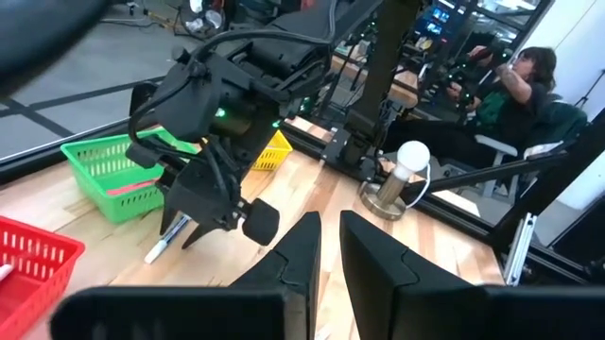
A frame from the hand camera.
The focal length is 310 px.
<question>Counting pixel columns from the left edge, does the marker @ x=166, y=239 come after the middle column?</question>
<answer>no</answer>
<question>To approach the marker @ x=166, y=239 from its side facing away from the gripper, should you come in from the left or right, in the camera's view?</question>
<answer>left</answer>
